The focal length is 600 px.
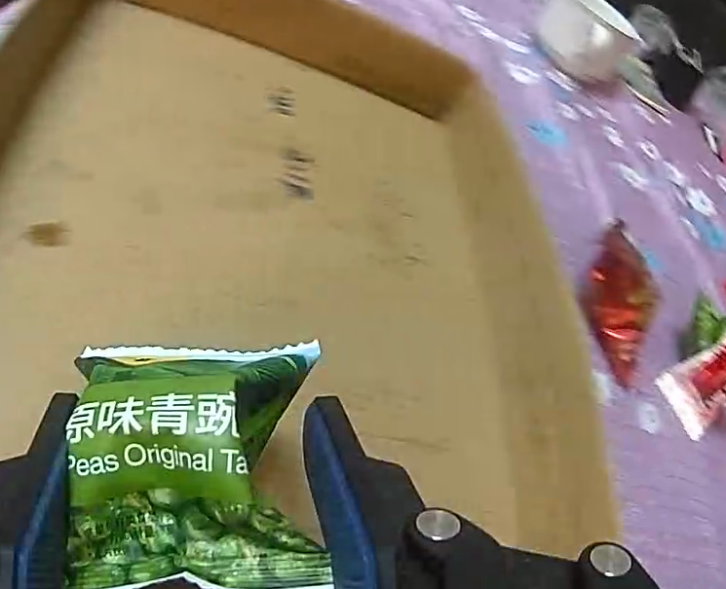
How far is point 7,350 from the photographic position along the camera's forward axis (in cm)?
13.3

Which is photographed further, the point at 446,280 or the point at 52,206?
the point at 446,280

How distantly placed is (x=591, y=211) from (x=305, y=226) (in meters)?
0.208

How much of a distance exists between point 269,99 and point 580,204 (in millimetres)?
198

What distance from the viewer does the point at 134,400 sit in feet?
0.321

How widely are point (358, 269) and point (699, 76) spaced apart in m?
0.598

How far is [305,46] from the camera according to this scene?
0.269m

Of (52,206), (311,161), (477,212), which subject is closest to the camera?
(52,206)

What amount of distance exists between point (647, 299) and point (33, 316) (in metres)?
0.250

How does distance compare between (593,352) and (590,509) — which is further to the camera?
(593,352)

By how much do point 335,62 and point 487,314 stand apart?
139 millimetres

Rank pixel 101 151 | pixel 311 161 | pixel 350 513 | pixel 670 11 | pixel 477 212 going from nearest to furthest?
pixel 350 513 < pixel 101 151 < pixel 311 161 < pixel 477 212 < pixel 670 11

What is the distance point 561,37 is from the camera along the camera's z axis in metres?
0.452

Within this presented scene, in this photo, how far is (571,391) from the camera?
19.1 cm

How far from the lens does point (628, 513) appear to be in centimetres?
22.2

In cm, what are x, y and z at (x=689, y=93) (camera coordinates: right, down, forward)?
(39.7, -21.5, 60.1)

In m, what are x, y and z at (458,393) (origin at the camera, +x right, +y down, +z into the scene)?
(0.034, 0.034, 0.205)

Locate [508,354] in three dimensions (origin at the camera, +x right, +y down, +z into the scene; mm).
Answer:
(55, 22, 221)

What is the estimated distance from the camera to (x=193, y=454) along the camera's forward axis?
9.6 centimetres

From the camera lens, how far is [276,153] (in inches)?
8.86

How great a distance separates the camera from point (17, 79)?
0.534 ft

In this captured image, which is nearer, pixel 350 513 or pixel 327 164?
pixel 350 513

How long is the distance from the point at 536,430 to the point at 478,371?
3.2cm
